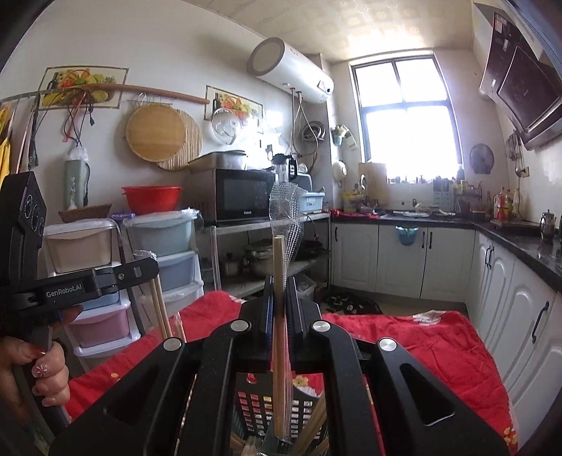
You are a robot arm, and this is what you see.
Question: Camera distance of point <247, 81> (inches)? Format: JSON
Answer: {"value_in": 58.6}

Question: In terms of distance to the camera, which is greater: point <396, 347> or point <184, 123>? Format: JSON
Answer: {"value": "point <184, 123>"}

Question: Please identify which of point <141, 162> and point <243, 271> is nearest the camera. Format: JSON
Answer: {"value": "point <141, 162>"}

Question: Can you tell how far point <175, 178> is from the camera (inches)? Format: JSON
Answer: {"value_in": 44.5}

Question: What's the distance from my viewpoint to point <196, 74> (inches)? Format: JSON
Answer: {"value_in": 44.2}

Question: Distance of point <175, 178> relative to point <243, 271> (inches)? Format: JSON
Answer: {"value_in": 28.2}

